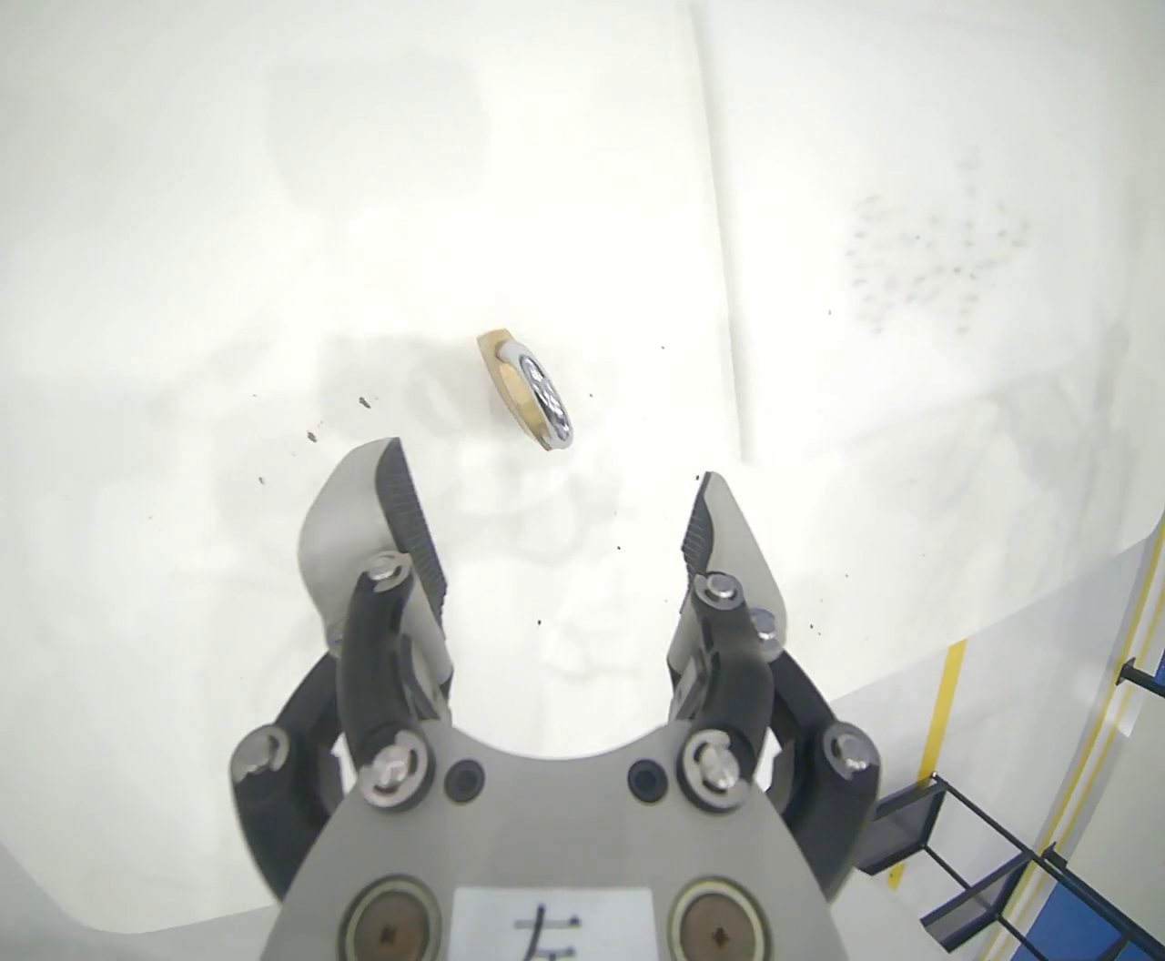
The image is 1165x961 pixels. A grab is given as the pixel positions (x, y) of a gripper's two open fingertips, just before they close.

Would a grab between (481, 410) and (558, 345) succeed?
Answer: Yes

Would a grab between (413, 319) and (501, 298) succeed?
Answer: No

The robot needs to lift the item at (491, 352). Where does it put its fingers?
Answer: [[479, 406], [563, 365]]

